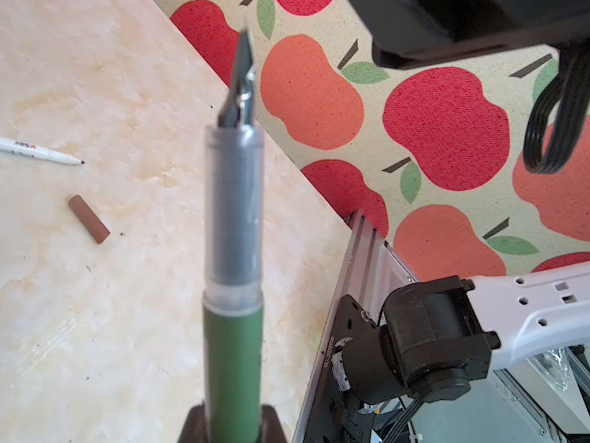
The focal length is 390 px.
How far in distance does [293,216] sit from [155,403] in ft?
1.020

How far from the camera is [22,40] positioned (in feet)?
1.100

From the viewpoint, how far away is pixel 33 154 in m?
0.283

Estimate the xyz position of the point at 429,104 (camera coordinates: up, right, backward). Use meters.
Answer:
(0.162, 0.190, -0.603)

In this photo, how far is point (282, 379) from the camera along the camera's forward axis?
0.379 meters

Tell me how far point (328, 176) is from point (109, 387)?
19.97 inches

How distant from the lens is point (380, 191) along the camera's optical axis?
0.682 meters

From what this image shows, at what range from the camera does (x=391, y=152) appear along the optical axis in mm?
648

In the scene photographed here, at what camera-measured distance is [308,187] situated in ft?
2.019

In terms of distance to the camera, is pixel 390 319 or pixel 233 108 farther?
pixel 390 319

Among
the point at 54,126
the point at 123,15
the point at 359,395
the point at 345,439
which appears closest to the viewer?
the point at 54,126

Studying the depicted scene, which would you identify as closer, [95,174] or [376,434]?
[95,174]

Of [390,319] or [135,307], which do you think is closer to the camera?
[135,307]

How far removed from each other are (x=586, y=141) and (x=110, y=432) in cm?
64.5

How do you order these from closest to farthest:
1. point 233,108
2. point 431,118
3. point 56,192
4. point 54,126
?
point 233,108, point 56,192, point 54,126, point 431,118

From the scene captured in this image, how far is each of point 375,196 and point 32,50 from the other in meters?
0.536

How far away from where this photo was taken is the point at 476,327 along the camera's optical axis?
14.06 inches

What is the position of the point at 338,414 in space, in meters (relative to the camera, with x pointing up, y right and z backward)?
(-0.171, 0.037, -0.392)

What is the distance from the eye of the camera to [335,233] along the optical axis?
60.2 centimetres

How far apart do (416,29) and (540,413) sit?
91.2cm

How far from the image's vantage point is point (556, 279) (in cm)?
36.3

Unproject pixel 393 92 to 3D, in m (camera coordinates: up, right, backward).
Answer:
(0.182, 0.141, -0.606)

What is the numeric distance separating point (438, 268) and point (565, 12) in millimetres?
673
